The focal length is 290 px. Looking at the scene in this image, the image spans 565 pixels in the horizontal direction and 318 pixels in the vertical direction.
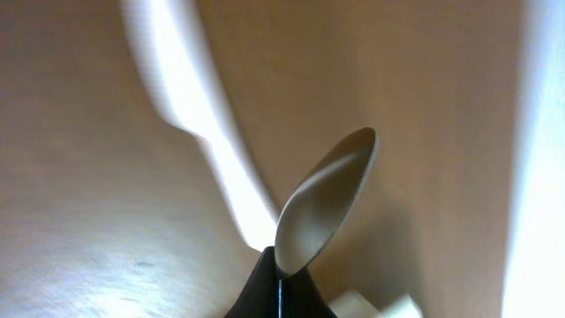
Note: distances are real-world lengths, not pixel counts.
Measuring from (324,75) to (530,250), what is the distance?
1.127 feet

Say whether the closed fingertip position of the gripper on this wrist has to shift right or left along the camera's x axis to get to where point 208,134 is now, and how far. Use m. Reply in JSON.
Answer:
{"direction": "left", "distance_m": 0.040}

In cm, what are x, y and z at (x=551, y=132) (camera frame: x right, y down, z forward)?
(22.7, -2.2, 24.1)

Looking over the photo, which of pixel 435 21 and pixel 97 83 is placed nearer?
pixel 97 83

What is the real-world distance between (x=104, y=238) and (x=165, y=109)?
0.082 meters

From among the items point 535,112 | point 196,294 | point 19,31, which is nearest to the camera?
point 19,31

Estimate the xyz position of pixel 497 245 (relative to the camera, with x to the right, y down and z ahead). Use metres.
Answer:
(0.252, 0.101, 0.334)

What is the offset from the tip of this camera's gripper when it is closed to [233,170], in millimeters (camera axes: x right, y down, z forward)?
(-29, -27, 76)

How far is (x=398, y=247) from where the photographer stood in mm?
264

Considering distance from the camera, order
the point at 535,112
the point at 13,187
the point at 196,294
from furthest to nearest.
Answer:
the point at 535,112, the point at 196,294, the point at 13,187

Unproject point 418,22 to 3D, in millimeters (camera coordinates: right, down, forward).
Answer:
(85, -86, 178)

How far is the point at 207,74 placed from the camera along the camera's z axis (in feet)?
0.476

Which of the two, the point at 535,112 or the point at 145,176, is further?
the point at 535,112

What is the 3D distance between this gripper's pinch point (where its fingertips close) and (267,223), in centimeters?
10.2

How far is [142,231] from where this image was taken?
166 millimetres

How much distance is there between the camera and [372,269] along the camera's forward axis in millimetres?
263

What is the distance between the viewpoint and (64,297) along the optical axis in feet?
0.544

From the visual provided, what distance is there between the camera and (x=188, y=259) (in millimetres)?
186

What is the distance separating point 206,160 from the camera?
6.40 inches

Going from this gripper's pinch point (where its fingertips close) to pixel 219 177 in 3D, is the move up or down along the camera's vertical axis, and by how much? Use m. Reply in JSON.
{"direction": "up", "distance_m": 0.023}

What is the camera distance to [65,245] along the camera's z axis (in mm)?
154

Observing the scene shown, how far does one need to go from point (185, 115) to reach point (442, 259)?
297 mm

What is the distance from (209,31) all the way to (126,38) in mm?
37

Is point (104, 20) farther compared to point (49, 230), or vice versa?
point (49, 230)

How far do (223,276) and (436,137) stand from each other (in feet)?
0.632

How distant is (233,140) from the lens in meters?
0.164

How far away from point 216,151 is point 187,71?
0.045 metres
